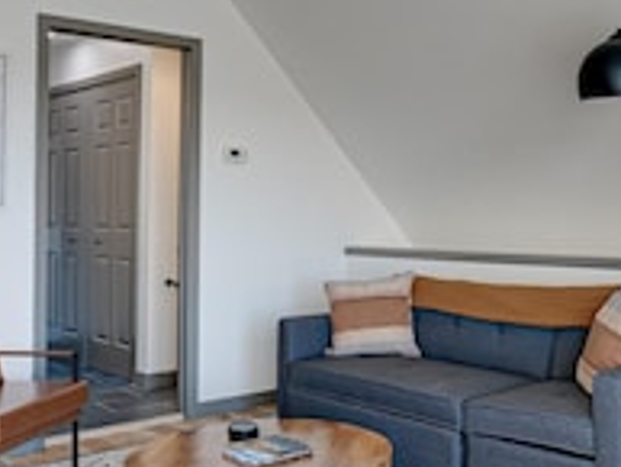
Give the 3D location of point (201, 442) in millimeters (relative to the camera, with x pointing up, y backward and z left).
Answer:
(-798, -3532, 392)

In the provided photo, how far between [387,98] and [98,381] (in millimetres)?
2924

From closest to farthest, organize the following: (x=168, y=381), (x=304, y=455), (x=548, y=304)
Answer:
(x=304, y=455) → (x=548, y=304) → (x=168, y=381)

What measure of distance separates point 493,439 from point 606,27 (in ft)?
5.95

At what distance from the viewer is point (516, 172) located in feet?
15.6

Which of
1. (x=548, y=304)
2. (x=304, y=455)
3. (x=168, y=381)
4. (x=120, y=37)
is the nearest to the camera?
(x=304, y=455)

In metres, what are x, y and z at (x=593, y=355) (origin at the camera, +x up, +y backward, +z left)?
(-0.51, -3.61, -1.20)

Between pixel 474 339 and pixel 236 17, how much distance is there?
2.39m

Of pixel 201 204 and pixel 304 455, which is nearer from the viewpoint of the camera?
pixel 304 455

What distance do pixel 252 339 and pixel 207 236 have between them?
0.71 m

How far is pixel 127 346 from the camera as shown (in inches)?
253

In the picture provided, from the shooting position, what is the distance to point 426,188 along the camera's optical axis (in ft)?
18.0

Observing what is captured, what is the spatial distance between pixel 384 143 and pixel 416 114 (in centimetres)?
47

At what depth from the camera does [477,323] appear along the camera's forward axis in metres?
4.49

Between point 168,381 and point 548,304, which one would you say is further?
point 168,381

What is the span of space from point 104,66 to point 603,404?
15.5 feet

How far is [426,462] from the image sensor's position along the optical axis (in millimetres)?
3863

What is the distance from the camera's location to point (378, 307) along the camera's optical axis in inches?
188

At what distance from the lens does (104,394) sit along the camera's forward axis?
19.6 ft

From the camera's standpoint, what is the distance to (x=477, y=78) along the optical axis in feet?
14.6

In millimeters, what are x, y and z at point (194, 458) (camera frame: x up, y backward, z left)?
(-809, -3326, 391)

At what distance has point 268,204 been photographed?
5.53 meters
